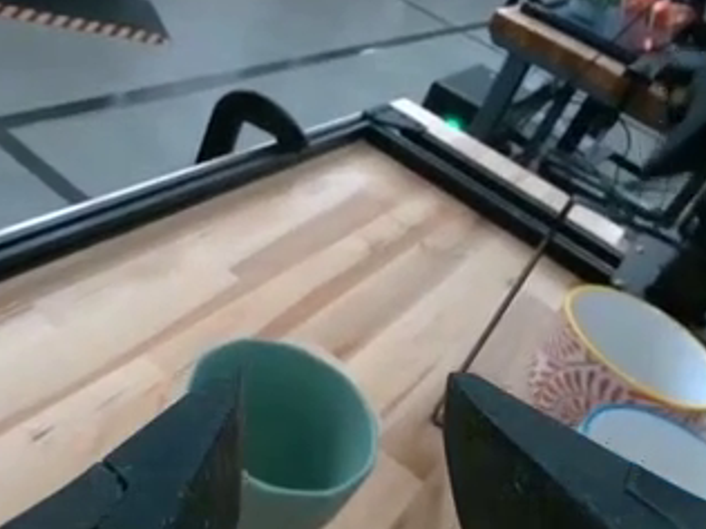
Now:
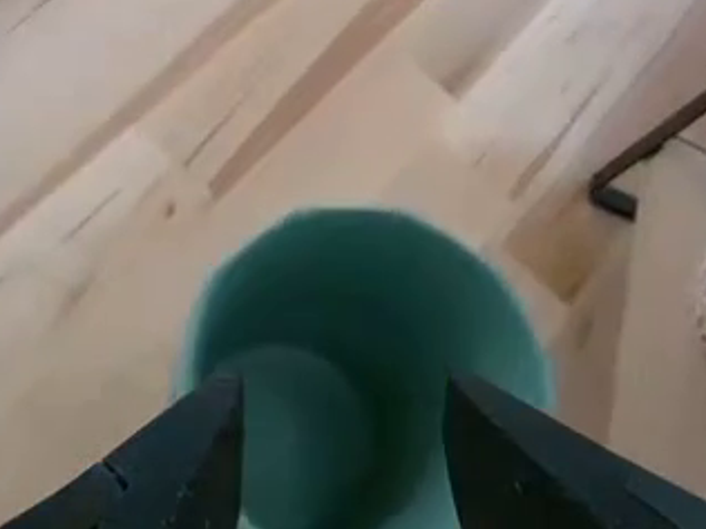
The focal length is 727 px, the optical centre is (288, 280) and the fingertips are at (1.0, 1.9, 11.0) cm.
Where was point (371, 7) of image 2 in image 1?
[289, 311]
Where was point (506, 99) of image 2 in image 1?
[375, 364]
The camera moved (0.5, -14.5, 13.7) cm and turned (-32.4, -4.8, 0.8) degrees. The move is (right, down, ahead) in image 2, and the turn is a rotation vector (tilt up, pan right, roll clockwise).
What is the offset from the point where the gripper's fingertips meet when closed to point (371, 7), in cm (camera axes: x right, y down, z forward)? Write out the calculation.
In image 1: (289, 311)
Lens distortion: small
Without the rotation = (289, 311) rotated by (32.4, 4.8, -0.8) degrees = (354, -141)
Disparity in y = -141 - 7 = -148 px
Pixels from centre = -141 - 280 = -421 px
Depth = (focal length · move down - pixels from centre · move ahead) / disparity = (727 · (-14.5) - (-421) · 13.7) / (-148) = (-10541.5 - (-5767.7)) / (-148) = -4773.8 / (-148) = 32.3 cm
Right of the camera = (x - centre x) · depth / focal length = (371 - 288) · 32.3 / 727 = 3.7 cm
Down from the camera = (y - centre y) · depth / focal length = (7 - 280) · 32.3 / 727 = -12.1 cm
From the fingertips = (right, down, depth) - fingertips = (3.7, -12.1, 32.3) - (1.0, 1.9, 11.0) = (2.7, -14.0, 21.3) cm
Between the fingers? no
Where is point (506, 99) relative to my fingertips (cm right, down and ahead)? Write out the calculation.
In image 1: (375, 364)
Lens distortion: small
Without the rotation = (375, 364) rotated by (32.4, 4.8, -0.8) degrees = (450, -76)
Disparity in y = -76 - 99 = -175 px
Pixels from centre = -76 - 280 = -356 px
Depth = (focal length · move down - pixels from centre · move ahead) / disparity = (727 · (-14.5) - (-356) · 13.7) / (-175) = (-10541.5 - (-4877.2)) / (-175) = -5664.3 / (-175) = 32.4 cm
Right of the camera = (x - centre x) · depth / focal length = (506 - 288) · 32.4 / 727 = 9.7 cm
Down from the camera = (y - centre y) · depth / focal length = (99 - 280) · 32.4 / 727 = -8.1 cm
From the fingertips = (right, down, depth) - fingertips = (9.7, -8.1, 32.4) - (1.0, 1.9, 11.0) = (8.7, -10.0, 21.4) cm
Between the fingers? no
